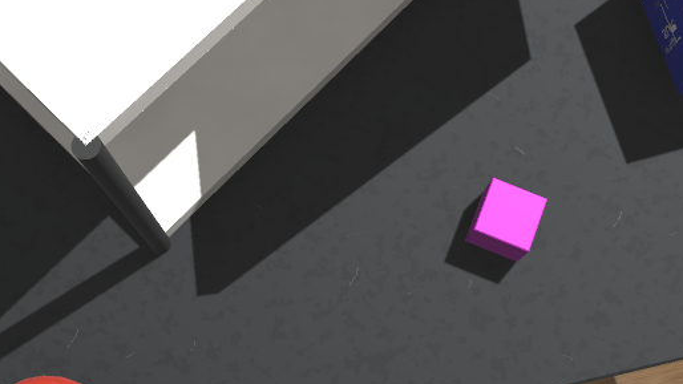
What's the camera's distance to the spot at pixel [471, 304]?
About 61.9 centimeters

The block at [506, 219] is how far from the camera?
About 59.6 centimeters

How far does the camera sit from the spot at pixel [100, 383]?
About 60.0 centimeters

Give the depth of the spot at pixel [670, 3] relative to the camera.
About 63.5 centimeters

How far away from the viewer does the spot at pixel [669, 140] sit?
About 65.2 centimeters

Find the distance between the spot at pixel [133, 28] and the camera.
About 42.3 centimeters

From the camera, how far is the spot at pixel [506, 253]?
About 61.6 centimeters

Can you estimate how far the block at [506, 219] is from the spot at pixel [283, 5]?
About 21.1 centimeters

